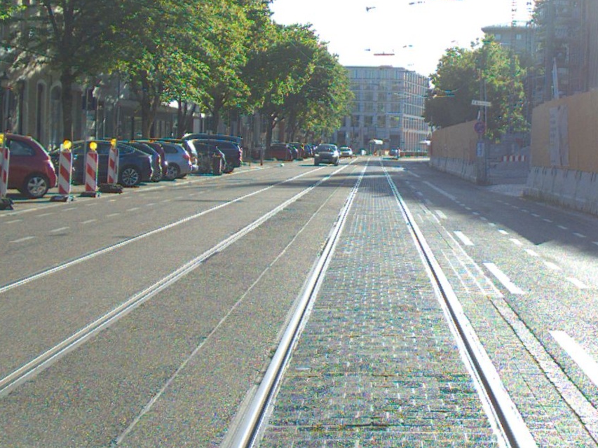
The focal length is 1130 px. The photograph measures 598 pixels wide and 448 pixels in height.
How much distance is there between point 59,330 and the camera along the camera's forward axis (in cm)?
923

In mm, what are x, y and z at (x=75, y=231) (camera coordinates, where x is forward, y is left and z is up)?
(19438, 3692, -108)

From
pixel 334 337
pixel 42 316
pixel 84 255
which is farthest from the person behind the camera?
pixel 84 255

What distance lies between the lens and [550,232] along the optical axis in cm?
2146

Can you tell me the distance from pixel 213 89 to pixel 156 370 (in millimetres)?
50774

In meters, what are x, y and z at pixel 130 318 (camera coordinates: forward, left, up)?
(9.82, 1.41, -0.76)

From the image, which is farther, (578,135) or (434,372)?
(578,135)

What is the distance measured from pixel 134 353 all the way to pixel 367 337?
6.30 feet

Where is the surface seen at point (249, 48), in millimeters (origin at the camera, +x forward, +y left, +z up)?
(59595, 2577, 8765)

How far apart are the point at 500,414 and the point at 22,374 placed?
318 cm

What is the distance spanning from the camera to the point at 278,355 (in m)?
8.41

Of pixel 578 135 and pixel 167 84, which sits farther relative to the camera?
pixel 167 84

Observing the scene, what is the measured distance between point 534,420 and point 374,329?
11.1ft

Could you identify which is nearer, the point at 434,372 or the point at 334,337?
the point at 434,372

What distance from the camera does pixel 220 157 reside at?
187 ft

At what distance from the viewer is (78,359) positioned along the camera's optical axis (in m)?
8.04

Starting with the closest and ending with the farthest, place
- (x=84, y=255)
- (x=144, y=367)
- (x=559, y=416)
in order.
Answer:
(x=559, y=416) < (x=144, y=367) < (x=84, y=255)

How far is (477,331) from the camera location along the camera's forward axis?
9418 mm

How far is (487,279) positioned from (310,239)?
535 cm

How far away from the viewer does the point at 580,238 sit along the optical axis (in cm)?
1967

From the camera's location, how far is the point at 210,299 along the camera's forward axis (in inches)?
439

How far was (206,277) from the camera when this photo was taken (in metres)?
12.9

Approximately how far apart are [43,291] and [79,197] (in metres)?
19.2
